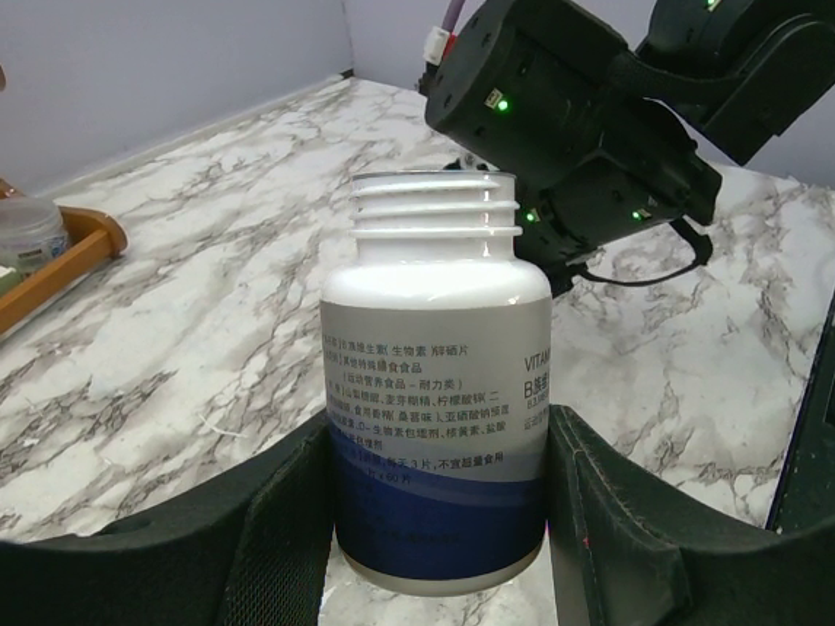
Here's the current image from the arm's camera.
the bottle seen at x=434, y=325 measured length (millimeters): 82
width of the bottle seen at x=434, y=325 (millimeters): 45
